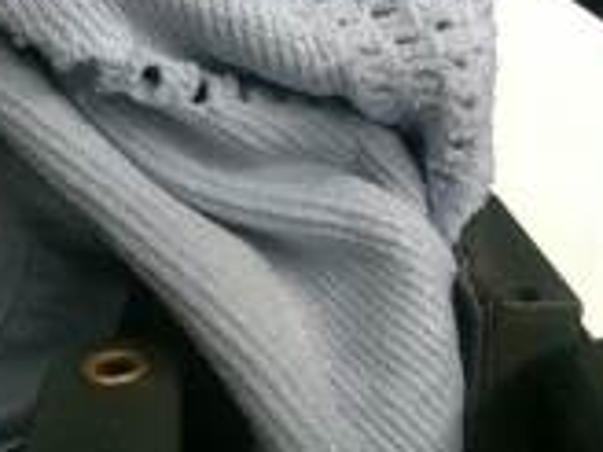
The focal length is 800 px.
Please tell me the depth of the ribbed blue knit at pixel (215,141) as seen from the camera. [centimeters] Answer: 7.8 centimeters
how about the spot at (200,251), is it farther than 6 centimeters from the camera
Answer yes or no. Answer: Yes
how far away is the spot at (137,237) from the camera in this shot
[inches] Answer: 2.9 inches
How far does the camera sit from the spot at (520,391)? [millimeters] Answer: 81 millimeters
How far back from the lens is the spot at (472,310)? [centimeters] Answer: 8.3 centimeters
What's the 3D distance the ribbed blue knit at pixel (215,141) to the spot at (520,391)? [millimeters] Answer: 39 millimeters
